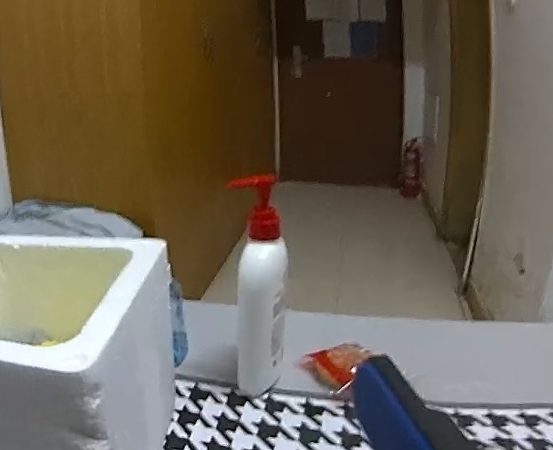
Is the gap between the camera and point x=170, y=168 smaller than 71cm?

Nope.

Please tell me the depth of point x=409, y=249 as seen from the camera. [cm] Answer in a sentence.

Point x=409, y=249 appears at a camera distance of 268.9cm.

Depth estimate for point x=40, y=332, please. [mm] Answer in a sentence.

The distance from the camera to point x=40, y=332 is 367mm.

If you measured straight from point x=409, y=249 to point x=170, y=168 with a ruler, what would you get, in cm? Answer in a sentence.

Point x=409, y=249 and point x=170, y=168 sit about 158.2cm from each other.

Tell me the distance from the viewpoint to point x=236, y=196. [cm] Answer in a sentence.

Point x=236, y=196 lies at roughly 262.8cm from the camera.

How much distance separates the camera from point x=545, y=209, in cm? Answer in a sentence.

The estimated depth of point x=545, y=209 from the camera is 130.5cm.

